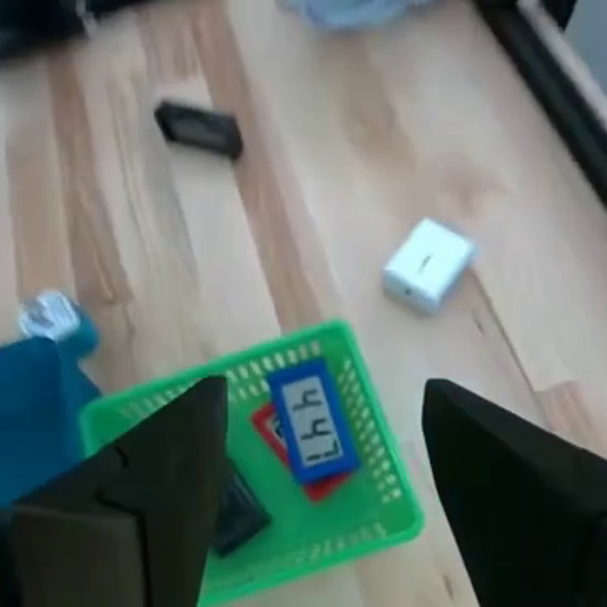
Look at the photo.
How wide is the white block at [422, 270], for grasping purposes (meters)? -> Something like 0.038 m.
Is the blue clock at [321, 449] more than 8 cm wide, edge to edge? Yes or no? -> no
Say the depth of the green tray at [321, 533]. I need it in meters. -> I'd say 0.303 m.
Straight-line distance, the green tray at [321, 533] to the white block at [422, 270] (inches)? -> It comes to 6.4 in.
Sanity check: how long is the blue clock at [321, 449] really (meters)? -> It's about 0.062 m long.
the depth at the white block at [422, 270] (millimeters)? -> It's about 330 mm away.
